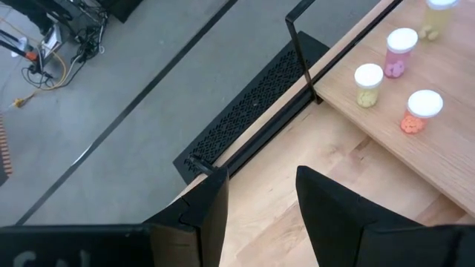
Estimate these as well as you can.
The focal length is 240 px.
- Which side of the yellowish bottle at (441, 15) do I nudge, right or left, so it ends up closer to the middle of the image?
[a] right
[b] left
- [a] right
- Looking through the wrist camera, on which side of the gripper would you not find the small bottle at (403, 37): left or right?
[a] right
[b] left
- [b] left
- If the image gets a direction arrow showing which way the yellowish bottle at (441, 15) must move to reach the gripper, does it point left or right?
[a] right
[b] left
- [b] left
